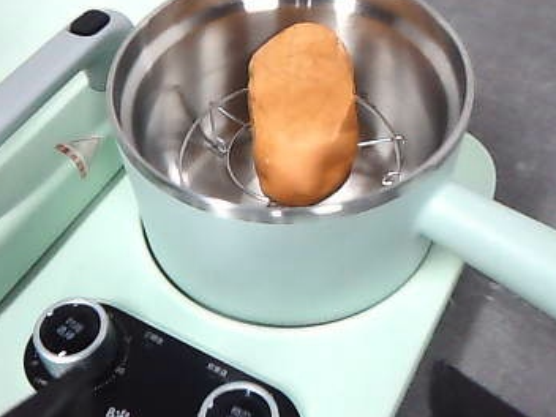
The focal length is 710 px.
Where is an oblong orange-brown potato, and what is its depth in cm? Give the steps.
Pixel: (302, 112)
Opposite edges: (250, 120), (357, 108)
Span in the image = √((357 - 250)² + (120 - 108)²) = 108 px
Actual span ≈ 4.6 cm
Distance = focal length × actual span / span in the image = 710 × 4.6 / 108 = 30.2 cm
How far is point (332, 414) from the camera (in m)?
0.303
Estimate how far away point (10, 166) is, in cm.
34.5
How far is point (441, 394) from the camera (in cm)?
11.2
